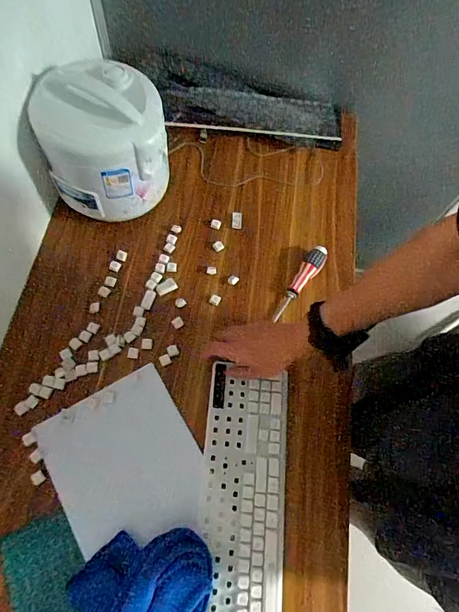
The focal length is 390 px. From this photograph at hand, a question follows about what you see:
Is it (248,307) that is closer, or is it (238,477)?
(238,477)

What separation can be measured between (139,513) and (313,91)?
3.018ft

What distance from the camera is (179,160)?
2.935 feet

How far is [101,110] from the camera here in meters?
0.61

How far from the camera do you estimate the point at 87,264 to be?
75.1cm

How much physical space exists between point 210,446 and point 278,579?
20.2 centimetres

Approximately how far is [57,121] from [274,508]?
680 mm

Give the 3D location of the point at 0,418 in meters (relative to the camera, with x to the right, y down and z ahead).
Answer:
(-0.355, 0.174, 0.611)

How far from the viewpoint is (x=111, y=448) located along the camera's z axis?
605 millimetres

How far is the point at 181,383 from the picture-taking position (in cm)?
65.3

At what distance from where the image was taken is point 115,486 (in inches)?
22.92

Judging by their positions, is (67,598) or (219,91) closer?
(67,598)

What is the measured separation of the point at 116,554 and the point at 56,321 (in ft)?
1.25

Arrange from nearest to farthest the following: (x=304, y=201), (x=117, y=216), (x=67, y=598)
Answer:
(x=67, y=598) → (x=117, y=216) → (x=304, y=201)

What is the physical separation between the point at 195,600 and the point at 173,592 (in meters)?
0.03

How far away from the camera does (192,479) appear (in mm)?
592

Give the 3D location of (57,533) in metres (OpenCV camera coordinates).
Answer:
(-0.245, 0.324, 0.560)

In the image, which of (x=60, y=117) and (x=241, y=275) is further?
(x=241, y=275)

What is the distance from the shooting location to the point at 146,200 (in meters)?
0.74

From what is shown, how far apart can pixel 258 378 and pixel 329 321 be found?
19.1 cm

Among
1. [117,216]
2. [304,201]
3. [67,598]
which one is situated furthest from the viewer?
[304,201]

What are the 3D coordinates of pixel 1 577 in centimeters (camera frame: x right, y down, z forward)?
(-30.9, 36.8, 53.2)

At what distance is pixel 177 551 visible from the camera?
55.5 centimetres
